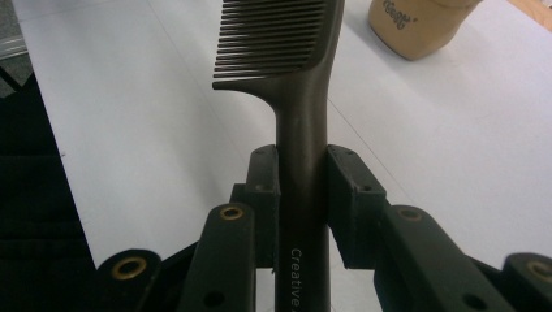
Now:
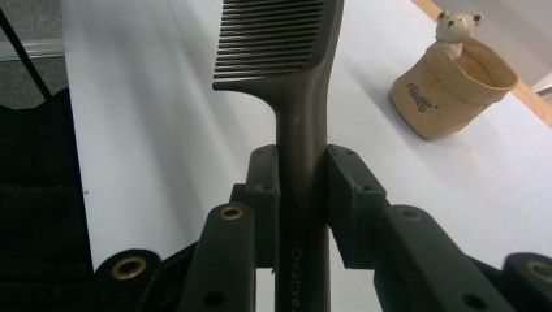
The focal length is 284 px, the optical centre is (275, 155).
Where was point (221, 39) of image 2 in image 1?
on the gripper
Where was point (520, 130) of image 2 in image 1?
[513, 37]
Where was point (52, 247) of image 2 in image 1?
[43, 210]
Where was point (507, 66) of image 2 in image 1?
out of view
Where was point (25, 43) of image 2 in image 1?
[4, 42]
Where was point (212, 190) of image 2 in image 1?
[190, 137]
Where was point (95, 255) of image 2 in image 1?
[83, 210]
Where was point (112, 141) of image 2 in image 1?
[83, 103]
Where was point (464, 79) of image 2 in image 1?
out of view
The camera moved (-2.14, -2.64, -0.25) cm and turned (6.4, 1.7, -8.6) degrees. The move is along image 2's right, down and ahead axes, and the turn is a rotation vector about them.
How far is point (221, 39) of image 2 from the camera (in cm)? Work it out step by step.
Match in image 1: it moves with the camera, so can't triangulate
Depth by eye ≈ 9.8 cm
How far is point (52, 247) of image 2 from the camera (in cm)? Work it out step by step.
Match in image 1: (43, 210)
Lens distortion: small
With the camera's turn undone = (43, 210) rotated by (-6.4, -1.7, 8.6) degrees = (15, 207)
Shift in y = 207 - 247 = -40 px
Pixels from centre = 207 - 155 = 52 px
Depth = (focal length * move down - pixels from centre * move ahead) / shift = (284 * (-2.64) - 52 * (-0.25)) / (-40) = (-749.76 - (-13)) / (-40) = -736.76 / (-40) = 18.4 cm
